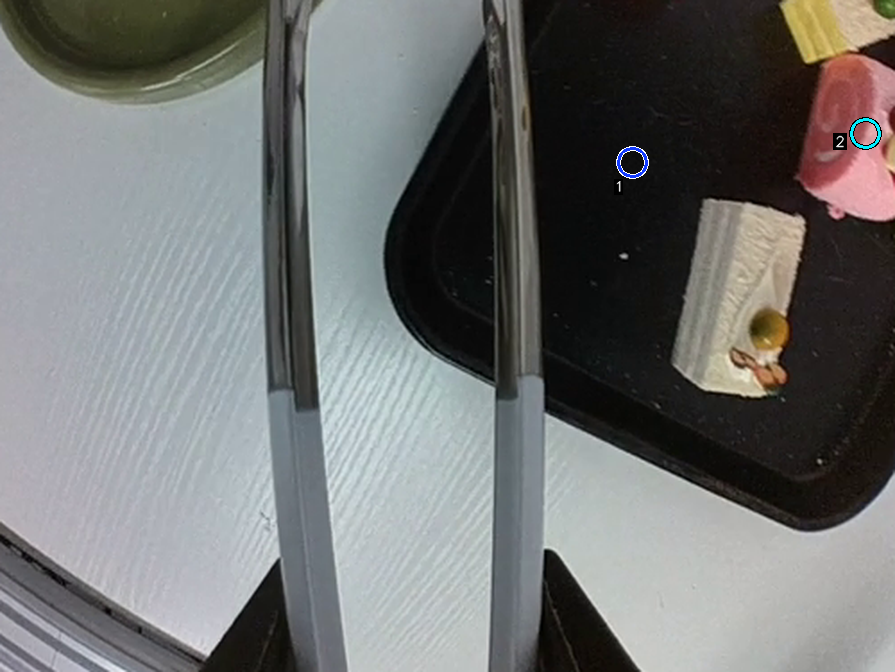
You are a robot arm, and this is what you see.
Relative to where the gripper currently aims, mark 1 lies eighty millimetres right and twenty-eight millimetres up.
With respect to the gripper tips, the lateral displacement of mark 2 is one hundred fifty-three millimetres right.
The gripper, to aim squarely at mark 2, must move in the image up.
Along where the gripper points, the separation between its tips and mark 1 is one hundred fifty millimetres.
